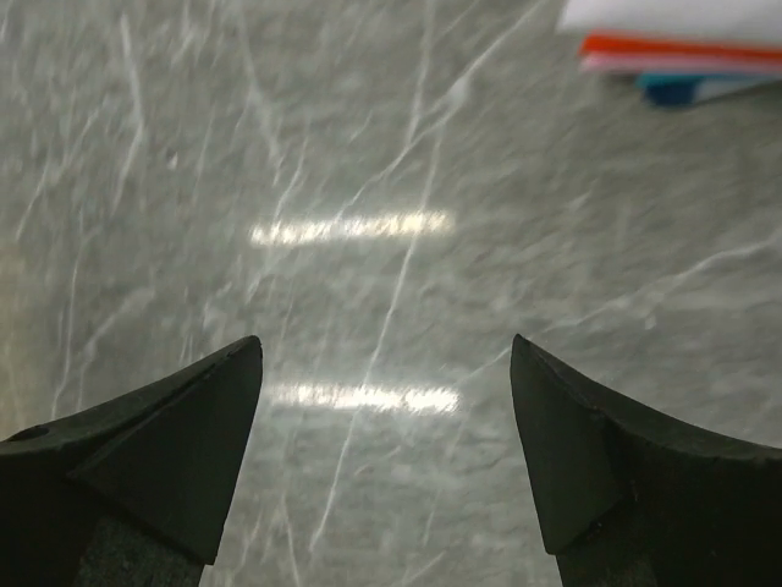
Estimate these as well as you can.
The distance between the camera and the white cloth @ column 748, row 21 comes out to 232 mm.
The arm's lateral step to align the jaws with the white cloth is 174 mm to the right.
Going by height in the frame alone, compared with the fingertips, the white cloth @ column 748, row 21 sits higher.
